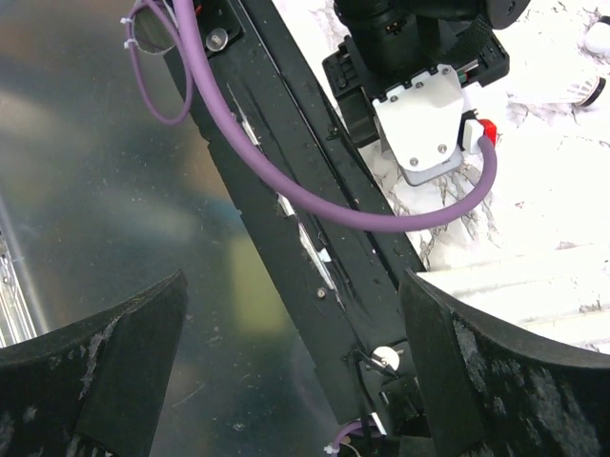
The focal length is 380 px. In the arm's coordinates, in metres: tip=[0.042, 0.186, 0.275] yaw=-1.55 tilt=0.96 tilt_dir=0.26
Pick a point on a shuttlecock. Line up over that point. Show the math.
Shuttlecock: pixel (592, 38)
Spot straight below the gripper: (380, 259)
Offset right in the picture ≈ 0.194 m
Offset up in the picture ≈ 0.199 m
Picture right, in the arm's axes = (cos(yaw), sin(yaw)) = (cos(-1.55), sin(-1.55)) = (0.021, -1.000)
Picture up, in the arm's axes = (-sin(yaw), cos(yaw)) = (1.000, 0.021)
Move = offset right × picture right + offset up × picture up = 0.194 × (0.021, -1.000) + 0.199 × (1.000, 0.021) = (0.203, -0.190) m
Goal = tip + move = (0.042, 0.186) + (0.203, -0.190) = (0.245, -0.004) m
Length of the move = √(0.203² + (-0.190)²) = 0.278 m
Lined up to begin with (within 0.02 m)? 0.278 ≥ 0.02, so no
